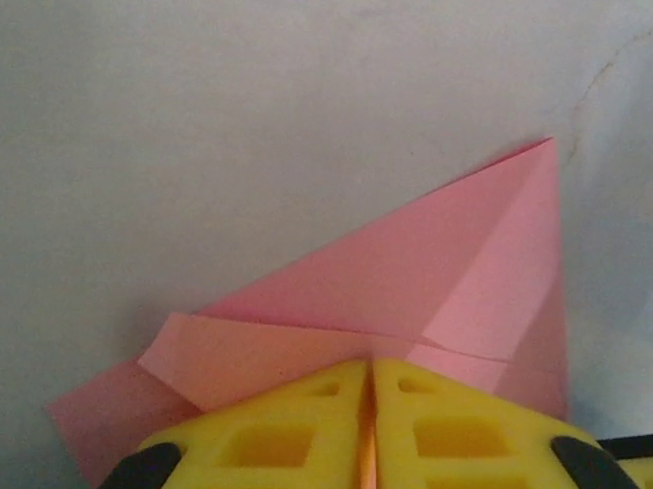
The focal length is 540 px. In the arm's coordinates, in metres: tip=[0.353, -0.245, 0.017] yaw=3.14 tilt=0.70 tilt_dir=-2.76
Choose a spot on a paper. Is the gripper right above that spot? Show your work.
Paper: at (433, 256)
Going straight down, the gripper lands at: (360, 384)
Gap right in the picture ~ 0.017 m
Gap up in the picture ~ 0.020 m
Picture right, in the arm's axes = (cos(yaw), sin(yaw)) = (cos(3.14), sin(3.14)) = (-1.000, 0.002)
Picture up, in the arm's axes = (-sin(yaw), cos(yaw)) = (-0.002, -1.000)
Move = gap right * picture right + gap up * picture up = 0.017 * (-1.000, 0.002) + 0.020 * (-0.002, -1.000) = (-0.017, -0.020) m
New position = tip + move = (0.353, -0.245) + (-0.017, -0.020) = (0.336, -0.265) m
Length of the move = sqrt((-0.017)**2 + (-0.020)**2) = 0.026 m
Lined up (within 0.02 m)? 0.026 >= 0.02, so no
